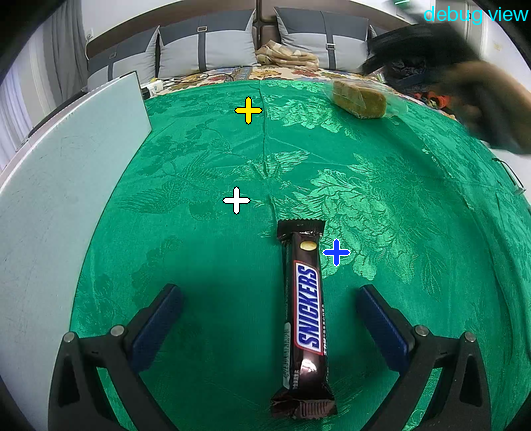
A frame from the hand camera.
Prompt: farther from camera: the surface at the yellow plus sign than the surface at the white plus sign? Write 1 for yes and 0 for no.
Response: 1

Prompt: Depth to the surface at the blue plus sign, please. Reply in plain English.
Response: About 13.0 cm from the camera.

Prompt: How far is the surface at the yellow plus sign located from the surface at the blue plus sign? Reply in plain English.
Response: 24.0 cm or so.

